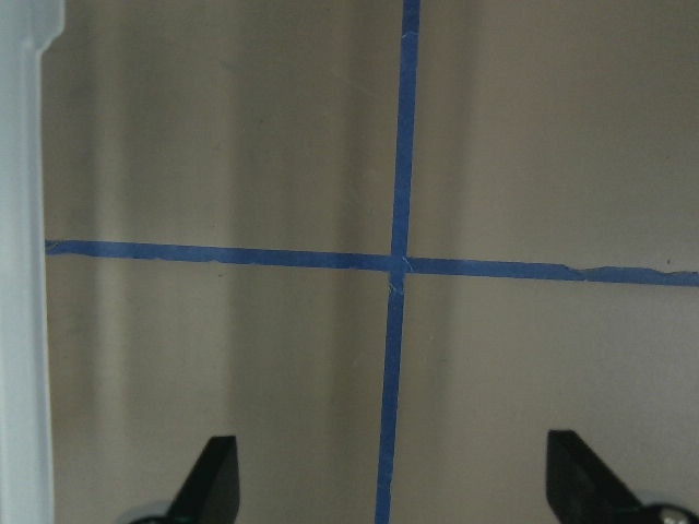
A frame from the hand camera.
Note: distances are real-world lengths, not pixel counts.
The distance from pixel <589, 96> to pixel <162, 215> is 265 millimeters.
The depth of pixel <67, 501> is 346 millimeters.
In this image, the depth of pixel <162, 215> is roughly 314 millimeters.
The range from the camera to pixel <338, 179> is 308 millimeters.
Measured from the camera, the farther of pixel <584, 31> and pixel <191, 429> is pixel <191, 429>.
